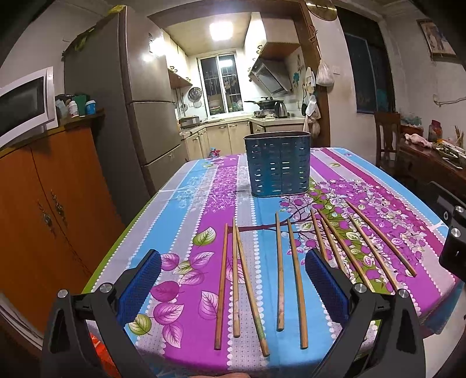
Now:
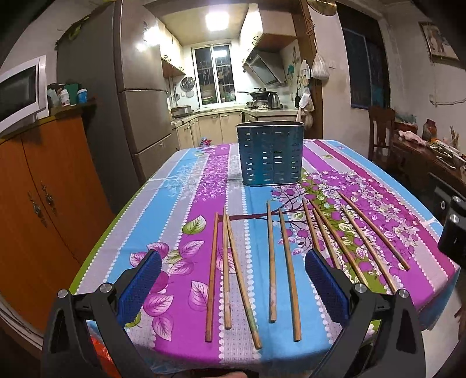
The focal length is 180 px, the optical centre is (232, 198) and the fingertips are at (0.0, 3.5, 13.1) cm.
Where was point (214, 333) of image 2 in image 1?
[223, 341]
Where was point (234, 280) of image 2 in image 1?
[243, 289]
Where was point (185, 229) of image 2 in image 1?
[195, 241]
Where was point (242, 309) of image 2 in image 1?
[251, 317]
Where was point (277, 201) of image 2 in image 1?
[286, 212]
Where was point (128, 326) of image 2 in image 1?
[137, 333]
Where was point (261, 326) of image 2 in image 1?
[269, 334]
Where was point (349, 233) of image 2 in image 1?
[356, 242]
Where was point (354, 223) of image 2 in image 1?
[362, 231]
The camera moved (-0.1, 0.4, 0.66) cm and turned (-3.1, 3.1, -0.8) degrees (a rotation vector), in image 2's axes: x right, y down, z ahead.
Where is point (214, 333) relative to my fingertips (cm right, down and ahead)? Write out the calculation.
Match in image 1: (223, 341)
Lens distortion: too large to triangulate
Depth by eye ≈ 15.3 cm
Right of the camera ≈ -1.9 cm
Down from the camera ≈ 14.7 cm
From the fingertips = (right, down, depth) - fingertips = (-1.9, 14.7, 15.3) - (0.0, 3.5, 13.1) = (-1.9, 11.2, 2.2) cm
Between the fingers? no
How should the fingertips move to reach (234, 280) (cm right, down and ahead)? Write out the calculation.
Match in image 1: (243, 289)
Lens distortion: small
With the camera's turn undone = (243, 289) rotated by (3.1, -3.1, 0.8) degrees = (232, 277)
Parallax in y = 277 - 280 = -3 px, too small to triangulate
Depth by eye ≈ 21.5 cm
Right of the camera ≈ 0.3 cm
Down from the camera ≈ 10.6 cm
From the fingertips = (right, down, depth) - fingertips = (0.3, 10.6, 21.5) - (0.0, 3.5, 13.1) = (0.3, 7.1, 8.4) cm
Between the fingers? no
